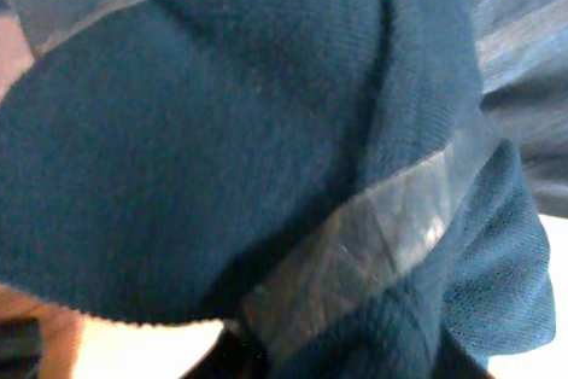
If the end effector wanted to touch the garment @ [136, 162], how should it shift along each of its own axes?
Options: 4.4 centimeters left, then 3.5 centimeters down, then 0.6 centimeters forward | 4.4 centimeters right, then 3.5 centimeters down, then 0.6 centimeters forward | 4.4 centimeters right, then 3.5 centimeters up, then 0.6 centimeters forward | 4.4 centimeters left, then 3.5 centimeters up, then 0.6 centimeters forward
4.4 centimeters left, then 3.5 centimeters up, then 0.6 centimeters forward
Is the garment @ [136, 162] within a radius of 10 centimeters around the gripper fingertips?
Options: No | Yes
Yes
